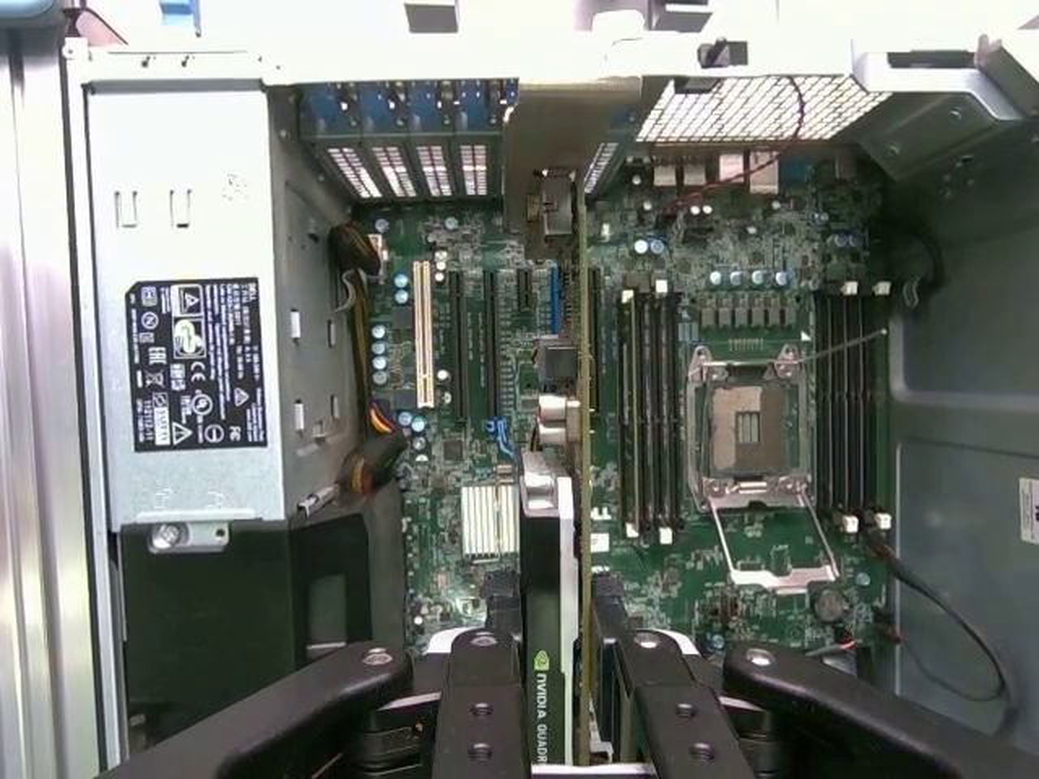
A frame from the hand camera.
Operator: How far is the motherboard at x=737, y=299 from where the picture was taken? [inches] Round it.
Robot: About 16 in
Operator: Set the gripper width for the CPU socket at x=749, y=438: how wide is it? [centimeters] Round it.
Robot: About 8 cm
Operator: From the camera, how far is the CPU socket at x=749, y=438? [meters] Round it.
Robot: About 0.40 m
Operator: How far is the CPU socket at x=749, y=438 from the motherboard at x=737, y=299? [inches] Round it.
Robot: About 3 in
